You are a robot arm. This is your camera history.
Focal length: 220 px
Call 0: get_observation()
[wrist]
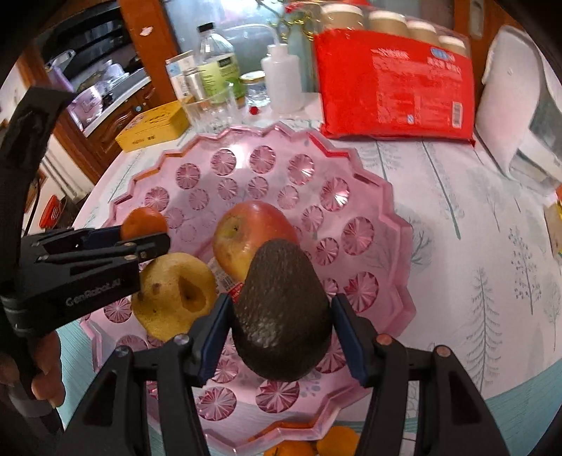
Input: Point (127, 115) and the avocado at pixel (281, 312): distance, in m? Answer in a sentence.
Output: I'd say 1.506 m.
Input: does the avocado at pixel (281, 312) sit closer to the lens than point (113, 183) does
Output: yes
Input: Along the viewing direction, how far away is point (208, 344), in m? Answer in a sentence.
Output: I'd estimate 0.072 m.
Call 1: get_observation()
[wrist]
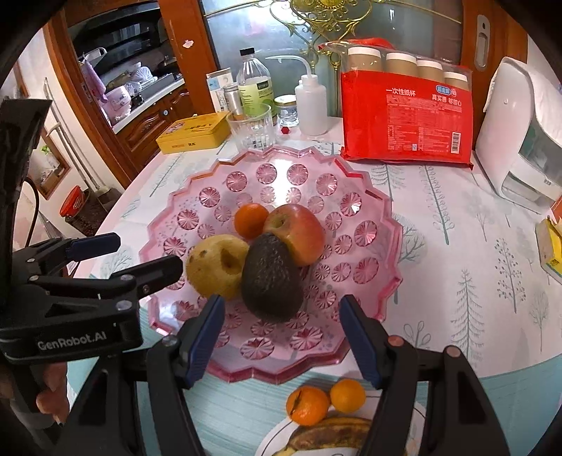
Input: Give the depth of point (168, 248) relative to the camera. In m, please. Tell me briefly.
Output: Looks like 0.231 m.
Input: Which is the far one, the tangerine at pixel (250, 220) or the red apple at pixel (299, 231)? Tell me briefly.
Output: Looks like the tangerine.
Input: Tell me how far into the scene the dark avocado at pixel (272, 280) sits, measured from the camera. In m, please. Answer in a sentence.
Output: I'd say 0.174 m.
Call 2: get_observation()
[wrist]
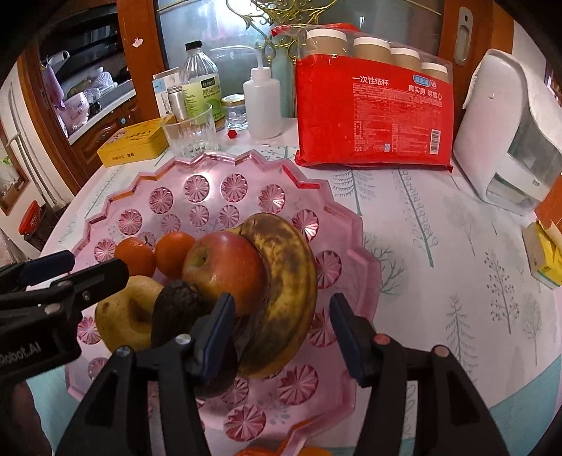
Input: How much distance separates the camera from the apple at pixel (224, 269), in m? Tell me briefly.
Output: Depth: 0.139 m.
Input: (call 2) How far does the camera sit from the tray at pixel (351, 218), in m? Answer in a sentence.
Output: It's roughly 0.148 m from the lens.
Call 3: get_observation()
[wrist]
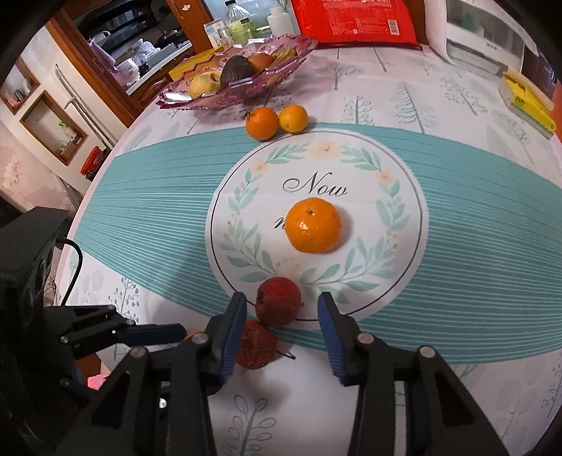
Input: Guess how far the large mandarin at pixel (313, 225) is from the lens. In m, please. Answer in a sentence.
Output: It's 0.138 m away.
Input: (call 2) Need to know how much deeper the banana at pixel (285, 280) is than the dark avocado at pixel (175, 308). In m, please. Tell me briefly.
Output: Around 0.029 m deeper.
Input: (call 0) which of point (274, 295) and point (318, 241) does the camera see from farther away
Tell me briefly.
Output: Farther: point (318, 241)
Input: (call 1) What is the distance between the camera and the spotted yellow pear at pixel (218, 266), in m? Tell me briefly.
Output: About 0.193 m from the camera.
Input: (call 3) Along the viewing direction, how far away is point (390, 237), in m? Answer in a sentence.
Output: That's 0.153 m.
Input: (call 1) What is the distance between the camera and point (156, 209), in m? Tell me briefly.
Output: Maybe 0.349 m.
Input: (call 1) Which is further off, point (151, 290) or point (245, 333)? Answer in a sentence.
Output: My answer is point (245, 333).
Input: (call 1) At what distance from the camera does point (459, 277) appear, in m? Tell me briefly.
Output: About 0.207 m.
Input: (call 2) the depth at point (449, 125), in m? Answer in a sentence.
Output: The camera is 0.232 m from point (449, 125).
